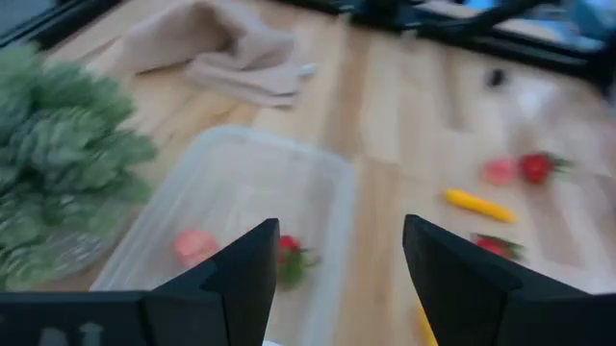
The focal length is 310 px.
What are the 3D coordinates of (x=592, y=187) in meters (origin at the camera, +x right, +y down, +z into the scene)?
(0.315, 0.013, 0.346)

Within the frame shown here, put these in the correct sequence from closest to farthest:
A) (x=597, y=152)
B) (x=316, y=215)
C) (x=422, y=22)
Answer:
(x=316, y=215) < (x=597, y=152) < (x=422, y=22)

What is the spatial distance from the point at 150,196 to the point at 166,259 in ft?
0.207

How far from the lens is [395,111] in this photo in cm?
37.8

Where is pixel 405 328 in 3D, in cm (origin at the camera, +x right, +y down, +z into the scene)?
(6.8, 10.9, 22.1)

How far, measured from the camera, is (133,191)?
0.177m

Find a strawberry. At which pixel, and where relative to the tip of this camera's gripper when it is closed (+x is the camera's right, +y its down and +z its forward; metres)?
(292, 259), offset (-0.023, 0.037, 0.101)

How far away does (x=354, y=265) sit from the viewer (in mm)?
245

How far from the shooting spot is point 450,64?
0.471 meters

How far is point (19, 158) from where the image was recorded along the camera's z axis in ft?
0.430

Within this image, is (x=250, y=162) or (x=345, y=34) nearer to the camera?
(x=250, y=162)

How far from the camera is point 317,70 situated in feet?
1.332

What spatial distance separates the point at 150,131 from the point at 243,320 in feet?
0.917

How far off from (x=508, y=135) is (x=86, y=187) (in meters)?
0.428

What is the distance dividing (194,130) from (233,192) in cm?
8.7

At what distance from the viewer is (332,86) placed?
1.279 feet

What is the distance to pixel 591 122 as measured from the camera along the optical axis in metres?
0.430

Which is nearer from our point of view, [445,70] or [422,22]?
[445,70]
